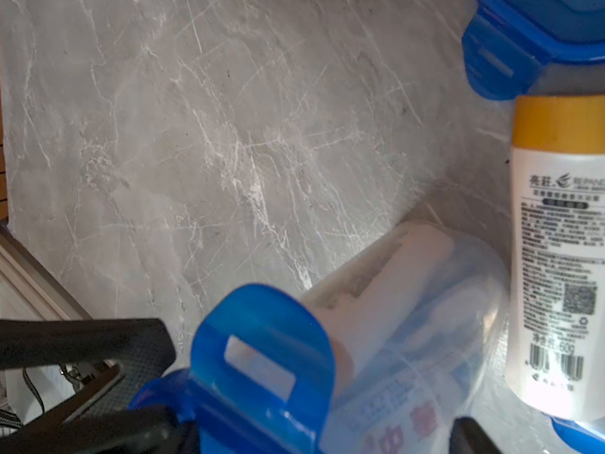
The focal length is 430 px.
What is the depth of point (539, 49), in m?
0.159
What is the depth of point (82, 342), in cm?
11.7
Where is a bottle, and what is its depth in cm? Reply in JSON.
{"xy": [579, 137], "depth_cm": 15.1}
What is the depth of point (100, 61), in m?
0.331
